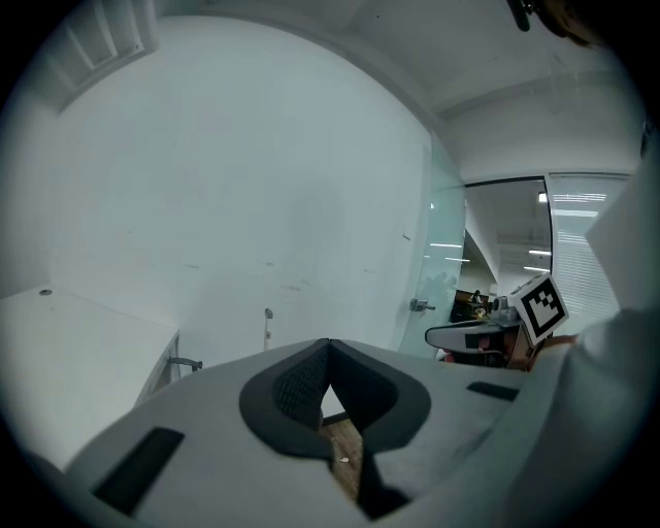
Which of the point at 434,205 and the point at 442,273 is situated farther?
the point at 442,273

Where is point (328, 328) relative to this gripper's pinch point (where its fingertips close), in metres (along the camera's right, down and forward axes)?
(-0.019, 0.265, 0.628)

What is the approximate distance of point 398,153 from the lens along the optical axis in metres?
0.864

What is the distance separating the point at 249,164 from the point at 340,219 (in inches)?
17.66

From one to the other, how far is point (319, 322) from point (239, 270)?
0.419 m

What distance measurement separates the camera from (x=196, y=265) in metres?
0.449

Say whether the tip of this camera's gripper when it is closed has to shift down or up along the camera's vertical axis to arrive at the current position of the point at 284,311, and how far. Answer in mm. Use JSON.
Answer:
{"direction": "down", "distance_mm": 147}

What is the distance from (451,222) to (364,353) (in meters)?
1.599

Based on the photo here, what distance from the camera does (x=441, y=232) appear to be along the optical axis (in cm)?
112.4

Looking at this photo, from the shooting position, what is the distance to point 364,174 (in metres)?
0.747

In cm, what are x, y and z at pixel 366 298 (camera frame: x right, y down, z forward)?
(19.9, 19.0, 83.6)

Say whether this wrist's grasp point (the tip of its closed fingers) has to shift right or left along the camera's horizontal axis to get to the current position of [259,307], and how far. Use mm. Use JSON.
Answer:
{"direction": "left", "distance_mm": 290}

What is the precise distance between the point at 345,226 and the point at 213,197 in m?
0.559

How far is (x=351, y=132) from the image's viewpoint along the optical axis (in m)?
0.680

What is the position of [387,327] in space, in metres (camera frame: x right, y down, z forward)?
(0.375, 0.420, 0.958)

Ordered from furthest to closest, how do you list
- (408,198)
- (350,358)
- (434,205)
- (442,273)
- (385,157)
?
1. (442,273)
2. (434,205)
3. (408,198)
4. (385,157)
5. (350,358)

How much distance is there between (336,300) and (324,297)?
0.236 ft

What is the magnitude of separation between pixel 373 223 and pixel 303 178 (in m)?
0.424

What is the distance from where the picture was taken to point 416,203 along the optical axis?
38.70 inches

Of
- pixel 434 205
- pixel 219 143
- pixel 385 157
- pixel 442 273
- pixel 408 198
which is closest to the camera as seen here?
pixel 219 143

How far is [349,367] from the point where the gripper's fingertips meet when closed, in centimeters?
3.0

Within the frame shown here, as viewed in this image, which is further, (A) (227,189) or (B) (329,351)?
(A) (227,189)

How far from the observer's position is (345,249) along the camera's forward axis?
0.738 meters

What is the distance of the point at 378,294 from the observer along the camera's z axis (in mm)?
881

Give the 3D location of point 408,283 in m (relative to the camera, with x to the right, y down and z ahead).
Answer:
(0.548, 0.133, 1.020)

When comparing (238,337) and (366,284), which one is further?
(366,284)

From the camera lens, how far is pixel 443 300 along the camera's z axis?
1242 millimetres
